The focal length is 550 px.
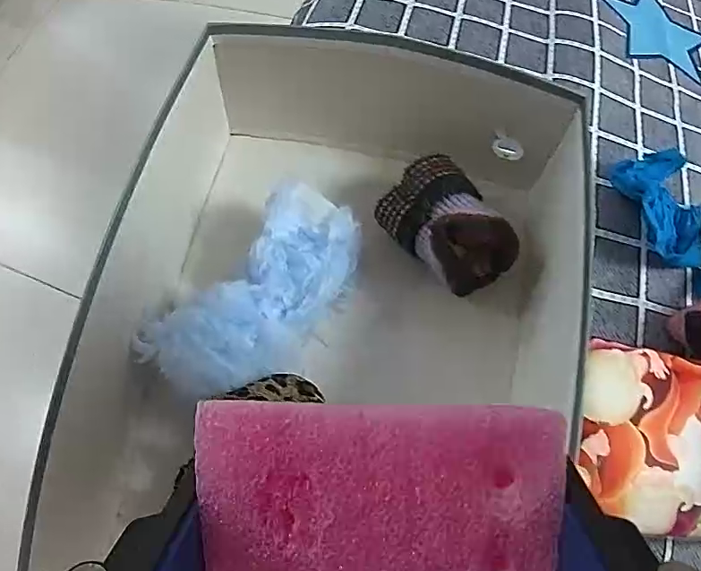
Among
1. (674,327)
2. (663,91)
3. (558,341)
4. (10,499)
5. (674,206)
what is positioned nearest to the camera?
(558,341)

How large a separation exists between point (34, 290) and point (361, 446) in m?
1.025

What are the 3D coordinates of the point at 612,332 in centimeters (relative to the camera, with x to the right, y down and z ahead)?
(16.2, 2.7, 31.2)

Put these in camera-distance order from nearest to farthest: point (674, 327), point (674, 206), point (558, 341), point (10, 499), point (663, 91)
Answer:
point (558, 341)
point (674, 327)
point (674, 206)
point (663, 91)
point (10, 499)

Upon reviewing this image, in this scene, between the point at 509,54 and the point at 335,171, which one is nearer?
the point at 335,171

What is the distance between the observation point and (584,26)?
405mm

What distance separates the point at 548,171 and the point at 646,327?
11.7 cm

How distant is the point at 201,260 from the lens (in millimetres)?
319

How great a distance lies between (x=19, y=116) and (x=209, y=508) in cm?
130.8

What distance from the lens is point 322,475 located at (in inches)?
3.76

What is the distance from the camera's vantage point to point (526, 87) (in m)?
0.264

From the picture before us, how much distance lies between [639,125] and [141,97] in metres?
1.024

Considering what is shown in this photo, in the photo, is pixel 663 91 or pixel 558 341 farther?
pixel 663 91

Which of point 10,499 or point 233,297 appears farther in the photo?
point 10,499

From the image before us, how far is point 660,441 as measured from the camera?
0.222 m

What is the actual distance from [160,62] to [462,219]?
3.593 ft

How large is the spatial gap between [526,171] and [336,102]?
0.407 feet

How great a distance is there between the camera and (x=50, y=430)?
18.5cm

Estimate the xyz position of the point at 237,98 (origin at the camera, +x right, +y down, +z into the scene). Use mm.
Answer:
(-69, -114, 318)

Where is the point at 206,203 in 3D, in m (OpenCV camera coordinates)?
(-0.090, -0.052, 0.333)

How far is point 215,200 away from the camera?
33.4 centimetres

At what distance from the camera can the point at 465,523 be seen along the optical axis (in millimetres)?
93

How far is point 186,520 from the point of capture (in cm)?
8.9
